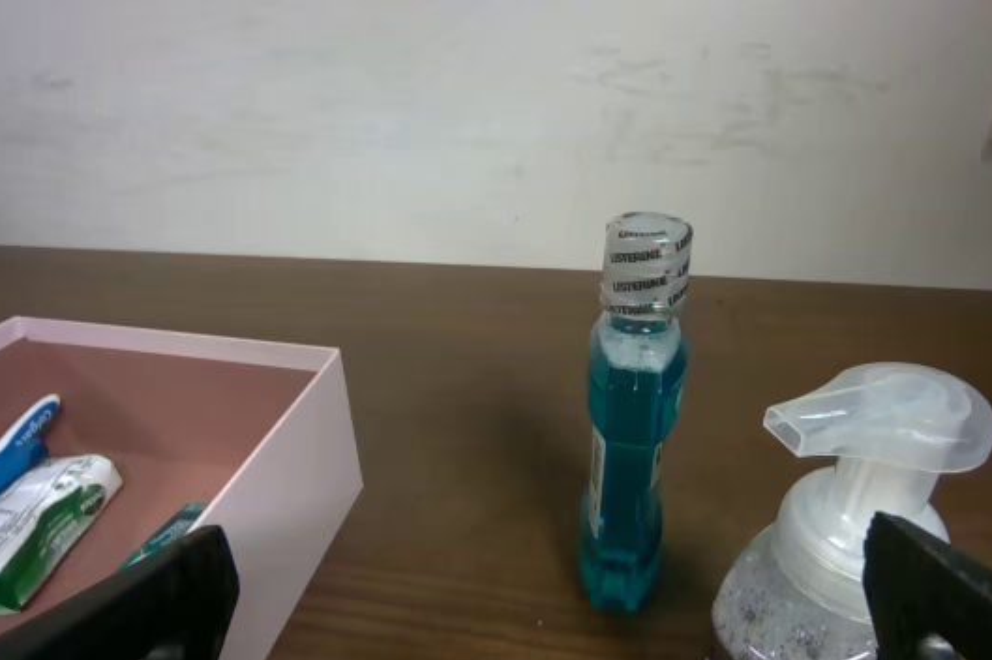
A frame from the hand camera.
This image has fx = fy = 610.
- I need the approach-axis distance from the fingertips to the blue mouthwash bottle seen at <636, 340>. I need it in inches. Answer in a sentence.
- To be level with the blue mouthwash bottle seen at <636, 340>, the gripper must still advance 4.9 inches.
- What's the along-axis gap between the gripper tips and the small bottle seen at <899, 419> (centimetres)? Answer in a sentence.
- The forward offset of the small bottle seen at <899, 419> from the gripper's fingertips along the gripper's pointing direction is 4.7 centimetres.
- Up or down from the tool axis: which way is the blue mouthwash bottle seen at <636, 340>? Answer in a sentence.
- In the end effector's frame, pointing straight at the blue mouthwash bottle seen at <636, 340> requires the gripper to move down.
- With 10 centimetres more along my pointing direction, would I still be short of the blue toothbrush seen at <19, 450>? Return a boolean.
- True
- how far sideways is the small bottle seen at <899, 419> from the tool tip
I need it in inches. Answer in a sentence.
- The off-center distance of the small bottle seen at <899, 419> from the gripper centerline is 3.4 inches to the right.
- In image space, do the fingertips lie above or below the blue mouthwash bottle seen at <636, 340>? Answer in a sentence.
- In the image, the fingertips are below the blue mouthwash bottle seen at <636, 340>.
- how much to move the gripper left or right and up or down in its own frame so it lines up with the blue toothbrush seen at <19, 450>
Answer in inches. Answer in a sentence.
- Aligning the claw with the blue toothbrush seen at <19, 450> in the gripper's frame takes 10.8 inches to the left and 4.8 inches down.
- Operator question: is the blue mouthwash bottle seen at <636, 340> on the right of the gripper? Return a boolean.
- True
